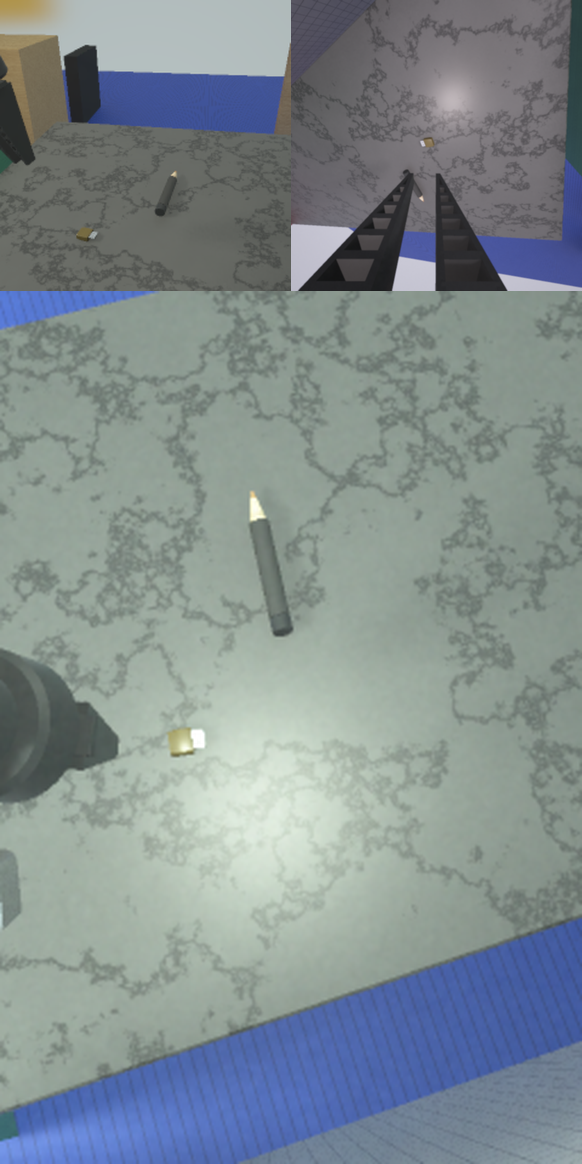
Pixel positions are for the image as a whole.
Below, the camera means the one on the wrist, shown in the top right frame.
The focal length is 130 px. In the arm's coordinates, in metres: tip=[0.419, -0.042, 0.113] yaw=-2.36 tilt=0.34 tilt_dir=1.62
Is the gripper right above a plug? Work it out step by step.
Plug: at (427, 141)
Spot straight below the gripper: (447, 120)
Gap right in the image ≈ -0.037 m
Gap up in the image ≈ -0.050 m
Image right, in the arm's axes = (cos(yaw), sin(yaw)) = (cos(-2.36), sin(-2.36)) = (-0.710, -0.704)
Image up, in the arm's axes = (-sin(yaw), cos(yaw)) = (0.704, -0.710)
Move = gap right · image right + gap up · image up = -0.037 · (-0.710, -0.704) + (-0.050) · (0.704, -0.710) = (-0.009, 0.062) m
Target = tip + move = (0.419, -0.042) + (-0.009, 0.062) = (0.410, 0.020) m
Length of the move = √((-0.009)² + 0.062²) = 0.063 m
Lined up (within 0.02 m)? 0.063 ≥ 0.02, so no
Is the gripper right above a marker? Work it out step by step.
Marker: at (415, 186)
Spot straight below the gripper: (447, 120)
Gap right in the image ≈ -0.076 m
Gap up in the image ≈ -0.211 m
Image right, in the arm's axes = (cos(yaw), sin(yaw)) = (cos(-2.36), sin(-2.36)) = (-0.710, -0.704)
Image up, in the arm's axes = (-sin(yaw), cos(yaw)) = (0.704, -0.710)
Move = gap right · image right + gap up · image up = -0.076 · (-0.710, -0.704) + (-0.211) · (0.704, -0.710) = (-0.095, 0.203) m
Target = tip + move = (0.419, -0.042) + (-0.095, 0.203) = (0.324, 0.161) m
Length of the move = √((-0.095)² + 0.203²) = 0.224 m
Lined up (within 0.02 m)? 0.224 ≥ 0.02, so no
